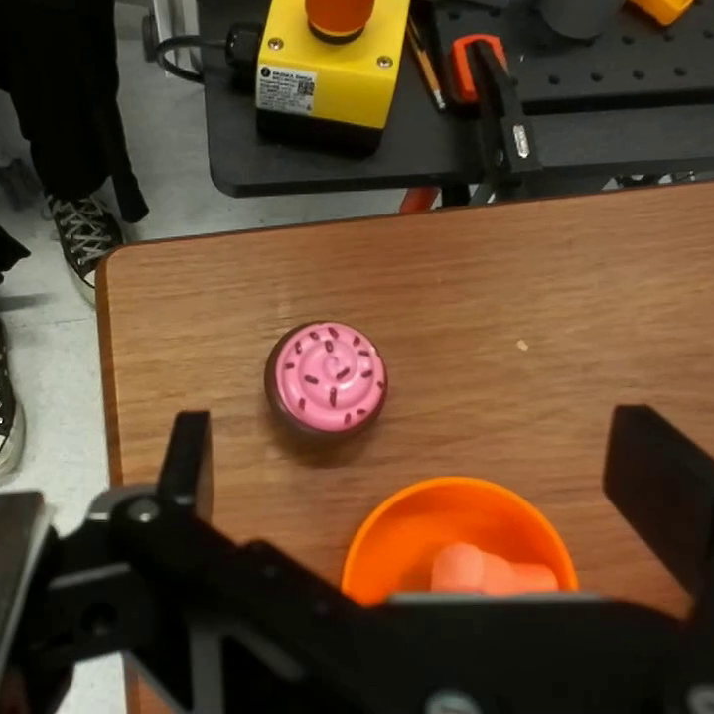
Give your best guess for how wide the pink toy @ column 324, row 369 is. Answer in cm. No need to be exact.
5 centimetres.
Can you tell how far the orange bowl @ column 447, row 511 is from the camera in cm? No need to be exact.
30 centimetres.
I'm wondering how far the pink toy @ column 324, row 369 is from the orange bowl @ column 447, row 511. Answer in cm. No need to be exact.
8 centimetres.
